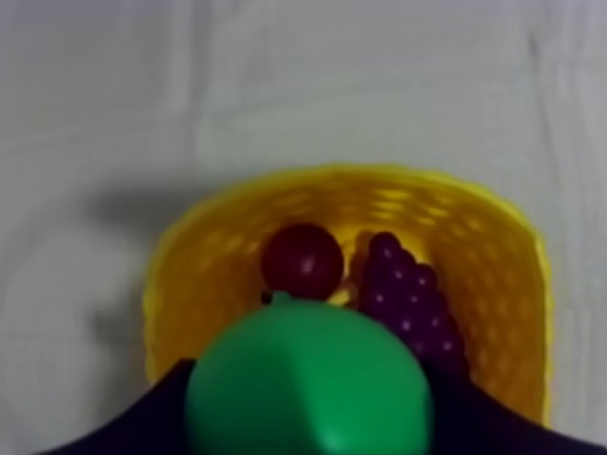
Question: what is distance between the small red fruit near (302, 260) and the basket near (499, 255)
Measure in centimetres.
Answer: ~11.6 centimetres

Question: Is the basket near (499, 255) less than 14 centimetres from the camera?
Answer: no

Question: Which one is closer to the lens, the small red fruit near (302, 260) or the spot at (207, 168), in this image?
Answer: The closer one is the small red fruit near (302, 260).

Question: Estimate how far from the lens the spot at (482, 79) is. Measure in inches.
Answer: The camera is 12.0 inches from the spot at (482, 79).

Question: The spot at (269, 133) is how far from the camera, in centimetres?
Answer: That's 33.2 centimetres.

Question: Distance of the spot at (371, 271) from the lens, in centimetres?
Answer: Approximately 28.5 centimetres.

